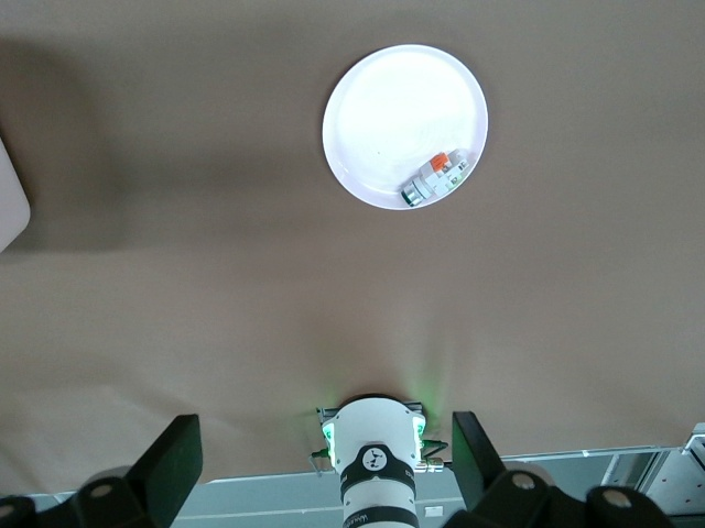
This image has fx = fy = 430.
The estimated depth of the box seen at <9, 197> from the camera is 47.5 centimeters.
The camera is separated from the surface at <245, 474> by 88.5 centimeters.
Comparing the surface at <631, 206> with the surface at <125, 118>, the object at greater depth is the surface at <631, 206>.
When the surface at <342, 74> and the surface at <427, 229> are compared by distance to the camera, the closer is the surface at <342, 74>.
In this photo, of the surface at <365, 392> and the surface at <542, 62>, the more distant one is the surface at <365, 392>.
